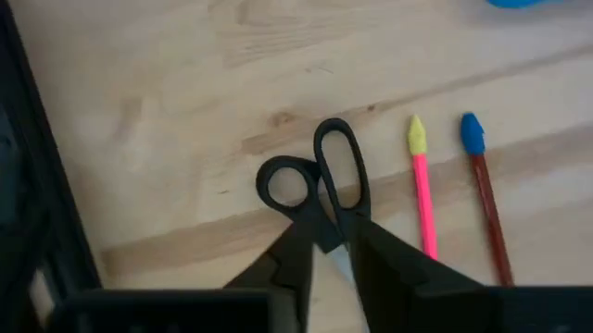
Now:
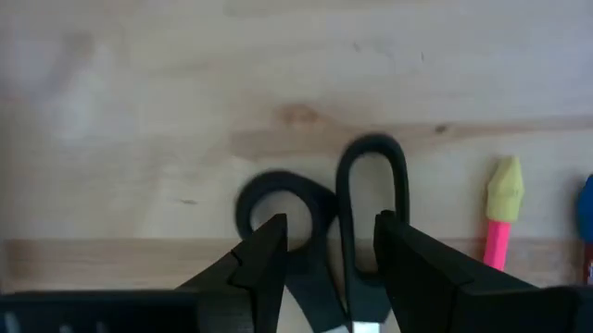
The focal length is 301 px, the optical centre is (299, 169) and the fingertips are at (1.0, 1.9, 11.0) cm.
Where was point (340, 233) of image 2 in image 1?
[326, 187]
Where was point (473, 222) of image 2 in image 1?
[405, 160]
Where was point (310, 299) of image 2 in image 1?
[317, 234]
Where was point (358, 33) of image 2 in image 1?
[306, 62]
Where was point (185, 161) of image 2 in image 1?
[216, 165]
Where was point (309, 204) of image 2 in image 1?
[301, 172]
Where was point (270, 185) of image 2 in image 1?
[275, 166]
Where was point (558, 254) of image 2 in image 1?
[460, 167]
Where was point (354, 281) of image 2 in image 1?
[341, 214]
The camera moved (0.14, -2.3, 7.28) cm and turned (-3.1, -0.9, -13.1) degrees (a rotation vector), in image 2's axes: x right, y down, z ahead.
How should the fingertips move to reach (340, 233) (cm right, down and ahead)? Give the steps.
Match in image 1: (326, 187)
Lens distortion: small
With the camera's turn undone = (326, 187) rotated by (3.1, 0.9, 13.1) degrees = (328, 177)
Disparity in y = 177 - 233 = -56 px
Pixels from centre = 177 - 169 = 8 px
Depth = (focal length * move down - pixels from centre * move ahead) / disparity = (301 * (-2.3) - 8 * 7.28) / (-56) = (-692.3 - 58.24) / (-56) = -750.54 / (-56) = 13.4 cm
Right of the camera = (x - centre x) * depth / focal length = (340 - 299) * 13.4 / 301 = 1.8 cm
Down from the camera = (y - centre y) * depth / focal length = (233 - 169) * 13.4 / 301 = 2.8 cm
Offset = (right, down, depth) - fingertips = (1.8, 2.8, 13.4) - (1.0, 1.9, 11.0) = (0.8, 0.9, 2.4) cm
Would the fingertips close on that exact spot? no
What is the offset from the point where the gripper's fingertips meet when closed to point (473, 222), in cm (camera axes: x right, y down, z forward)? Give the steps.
Match in image 1: (405, 160)
Lens distortion: small
With the camera's turn undone = (405, 160) rotated by (3.1, 0.9, 13.1) degrees = (412, 169)
Disparity in x = 412 - 473 = -61 px
Pixels from centre = 412 - 299 = 113 px
Depth = (focal length * move right - pixels from centre * move ahead) / disparity = (301 * 0.14 - 113 * 7.28) / (-61) = (42.14 - 822.64) / (-61) = -780.5 / (-61) = 12.8 cm
Right of the camera = (x - centre x) * depth / focal length = (473 - 299) * 12.8 / 301 = 7.4 cm
Down from the camera = (y - centre y) * depth / focal length = (222 - 169) * 12.8 / 301 = 2.3 cm
Offset = (right, down, depth) - fingertips = (7.4, 2.3, 12.8) - (1.0, 1.9, 11.0) = (6.4, 0.4, 1.8) cm
Would the fingertips close on that exact spot? no
